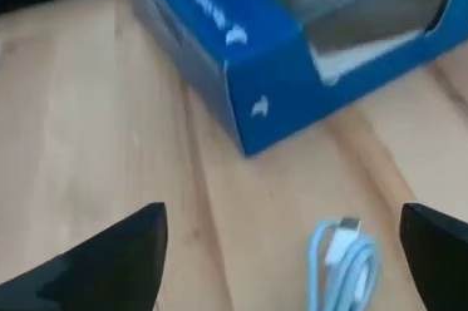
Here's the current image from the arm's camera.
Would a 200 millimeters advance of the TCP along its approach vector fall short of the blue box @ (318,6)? no
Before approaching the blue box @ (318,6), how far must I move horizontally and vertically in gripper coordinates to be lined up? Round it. Move 2 centimeters to the right and 5 centimeters up.
